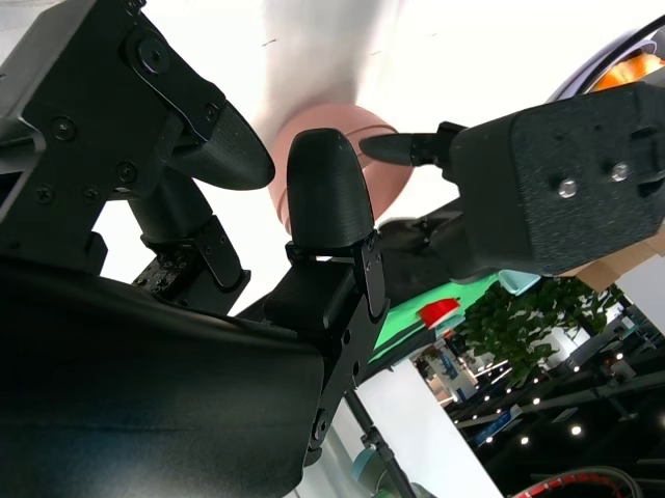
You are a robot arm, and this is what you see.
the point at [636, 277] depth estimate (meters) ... 2.10
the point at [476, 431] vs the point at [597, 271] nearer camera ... point at [597, 271]
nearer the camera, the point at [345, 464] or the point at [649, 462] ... point at [345, 464]
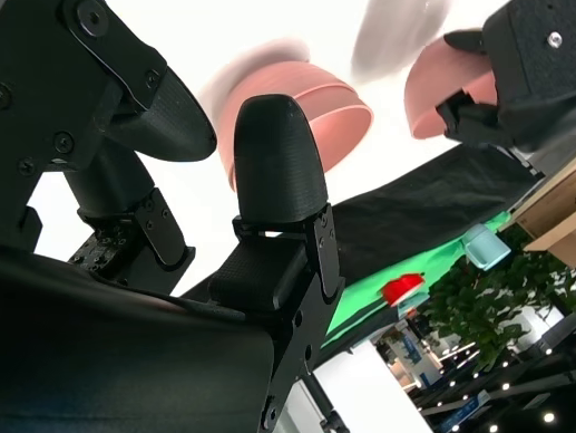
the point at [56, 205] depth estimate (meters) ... 0.32
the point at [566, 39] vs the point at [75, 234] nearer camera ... point at [566, 39]
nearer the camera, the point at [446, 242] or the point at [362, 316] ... point at [446, 242]
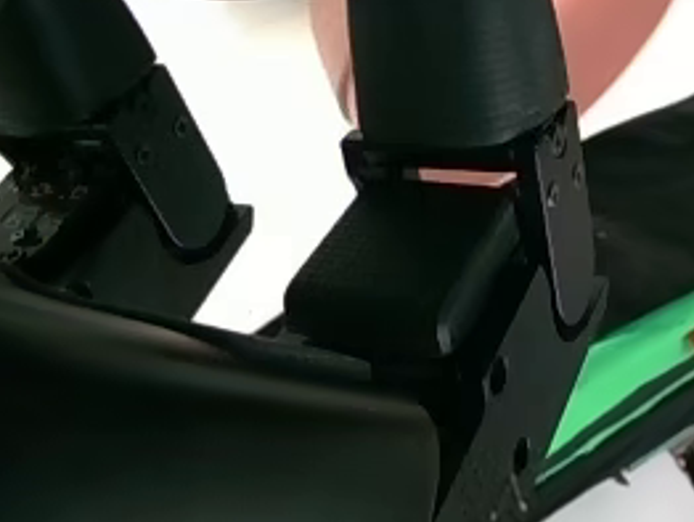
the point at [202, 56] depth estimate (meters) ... 0.37
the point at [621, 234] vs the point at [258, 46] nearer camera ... point at [258, 46]
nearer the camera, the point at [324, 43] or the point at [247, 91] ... point at [324, 43]
